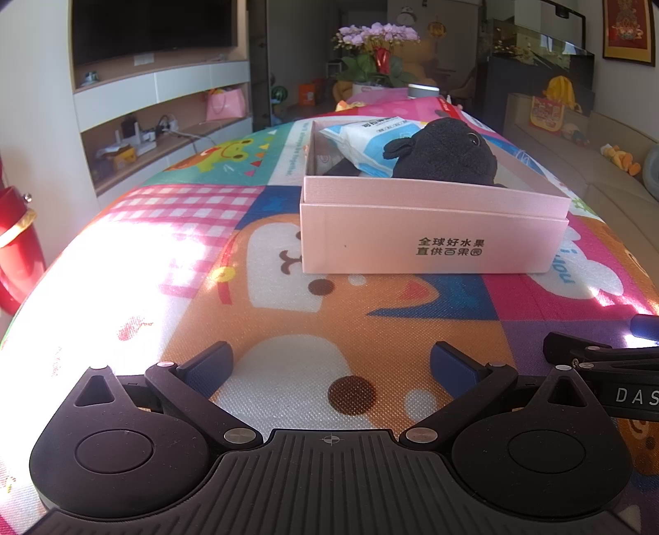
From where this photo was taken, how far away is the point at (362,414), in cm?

Around 13.2 cm.

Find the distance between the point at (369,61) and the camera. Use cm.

Estimated at 118.8 cm.

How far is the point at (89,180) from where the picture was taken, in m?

Somewhere near 1.072 m.

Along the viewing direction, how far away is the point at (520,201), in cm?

Its depth is about 17.2 cm.

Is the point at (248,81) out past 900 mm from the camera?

Yep

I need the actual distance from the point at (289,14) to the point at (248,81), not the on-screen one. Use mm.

Approximately 1631 mm.

